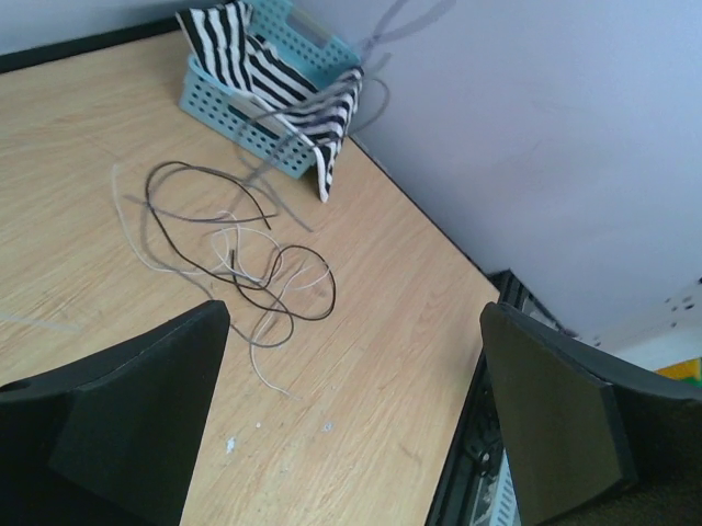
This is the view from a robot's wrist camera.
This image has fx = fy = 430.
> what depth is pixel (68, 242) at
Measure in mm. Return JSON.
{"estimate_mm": 425}
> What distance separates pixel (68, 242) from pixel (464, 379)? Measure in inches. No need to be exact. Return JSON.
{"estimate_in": 22}
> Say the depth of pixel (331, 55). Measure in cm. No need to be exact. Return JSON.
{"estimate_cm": 76}
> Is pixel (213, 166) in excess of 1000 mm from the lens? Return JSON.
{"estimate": false}
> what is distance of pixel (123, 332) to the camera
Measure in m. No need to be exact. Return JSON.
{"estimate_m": 0.42}
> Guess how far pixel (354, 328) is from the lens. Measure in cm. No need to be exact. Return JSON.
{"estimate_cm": 58}
